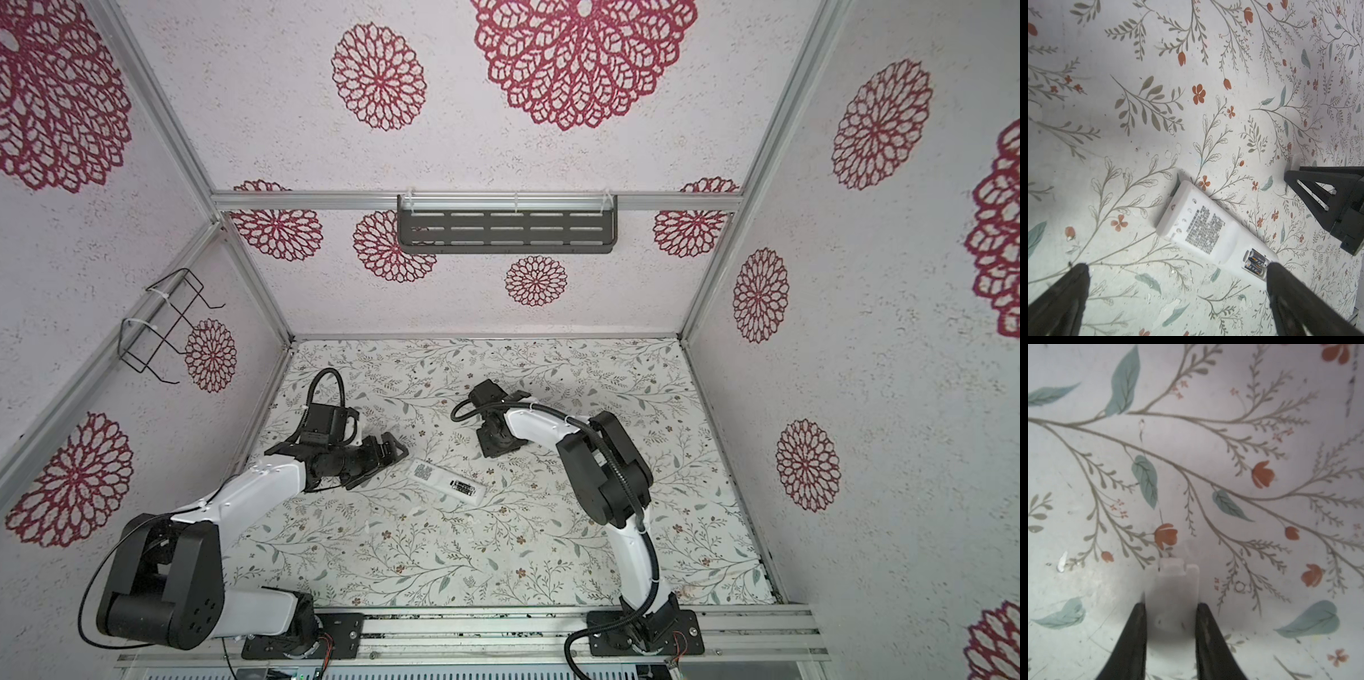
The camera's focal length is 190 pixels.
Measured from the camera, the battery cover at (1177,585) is 9.4 cm away.
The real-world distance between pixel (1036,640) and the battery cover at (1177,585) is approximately 8.0 cm.
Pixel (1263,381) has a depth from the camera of 8.6 cm.
